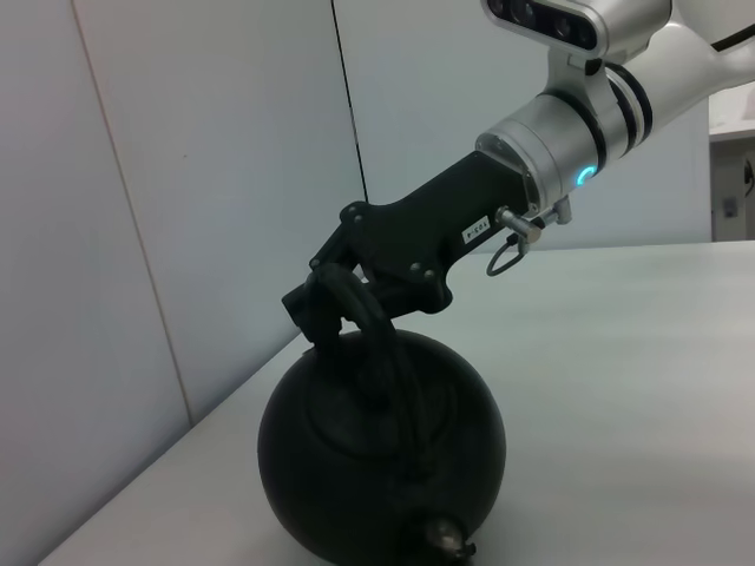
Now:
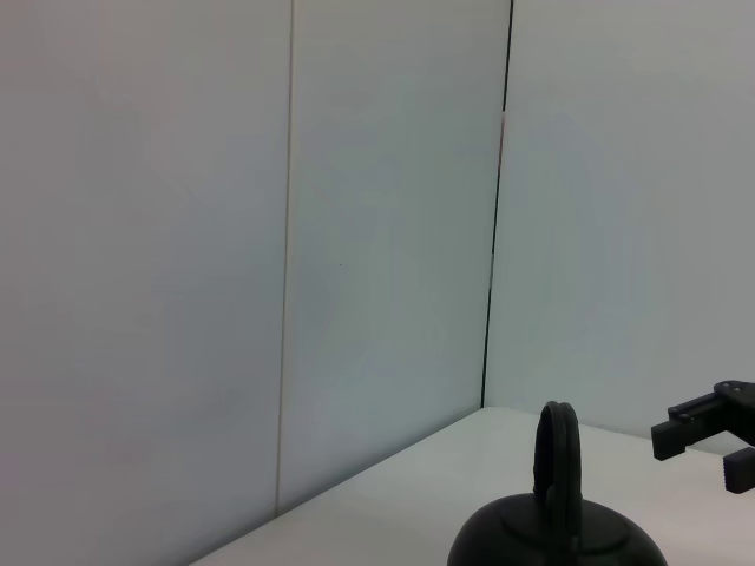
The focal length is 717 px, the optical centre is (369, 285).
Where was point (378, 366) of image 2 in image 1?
[258, 251]
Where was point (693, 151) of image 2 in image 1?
out of view
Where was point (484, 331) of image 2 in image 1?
[361, 188]
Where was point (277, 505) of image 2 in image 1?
[190, 414]
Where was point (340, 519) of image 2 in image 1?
[257, 411]
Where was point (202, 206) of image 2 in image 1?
out of view
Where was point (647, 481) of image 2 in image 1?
[541, 291]
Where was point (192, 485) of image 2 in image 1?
[89, 423]
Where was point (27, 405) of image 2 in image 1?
out of view
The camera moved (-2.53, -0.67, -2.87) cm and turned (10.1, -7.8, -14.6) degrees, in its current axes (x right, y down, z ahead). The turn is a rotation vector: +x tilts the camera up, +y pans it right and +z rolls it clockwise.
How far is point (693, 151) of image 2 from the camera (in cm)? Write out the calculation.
Match in image 1: out of view, so can't triangulate
Depth by eye ≈ 79.0 cm
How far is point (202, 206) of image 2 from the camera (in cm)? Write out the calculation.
Match in image 1: out of view, so can't triangulate
Depth by eye ≈ 51.7 cm
